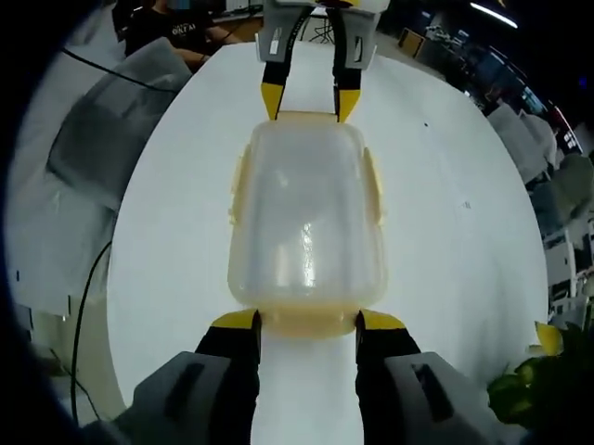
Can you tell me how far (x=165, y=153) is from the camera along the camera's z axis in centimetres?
25.5

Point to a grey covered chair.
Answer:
(101, 140)

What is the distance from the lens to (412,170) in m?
0.286

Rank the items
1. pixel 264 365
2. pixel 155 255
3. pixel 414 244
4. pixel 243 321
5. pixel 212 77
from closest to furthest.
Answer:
pixel 243 321 → pixel 264 365 → pixel 155 255 → pixel 414 244 → pixel 212 77

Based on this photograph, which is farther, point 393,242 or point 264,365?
point 393,242

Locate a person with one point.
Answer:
(177,24)

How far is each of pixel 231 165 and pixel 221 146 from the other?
4.7 cm

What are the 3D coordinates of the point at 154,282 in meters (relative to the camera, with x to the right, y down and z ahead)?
(-0.186, 0.071, 0.185)

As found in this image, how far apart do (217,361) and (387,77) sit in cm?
69.4

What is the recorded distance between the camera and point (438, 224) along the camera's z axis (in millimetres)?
253

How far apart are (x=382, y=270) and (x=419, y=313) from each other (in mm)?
84

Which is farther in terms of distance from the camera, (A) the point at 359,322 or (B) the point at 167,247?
(B) the point at 167,247

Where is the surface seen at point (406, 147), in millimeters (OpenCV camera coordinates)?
(188, -143, 306)

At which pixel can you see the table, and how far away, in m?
(446, 233), 0.250 m

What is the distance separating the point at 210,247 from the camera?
0.691 ft

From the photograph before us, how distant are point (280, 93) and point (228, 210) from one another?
14.6cm

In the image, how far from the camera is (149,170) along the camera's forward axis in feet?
0.791

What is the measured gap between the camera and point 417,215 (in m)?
0.254

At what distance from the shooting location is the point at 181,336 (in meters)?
0.168

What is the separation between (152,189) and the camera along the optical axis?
0.230m
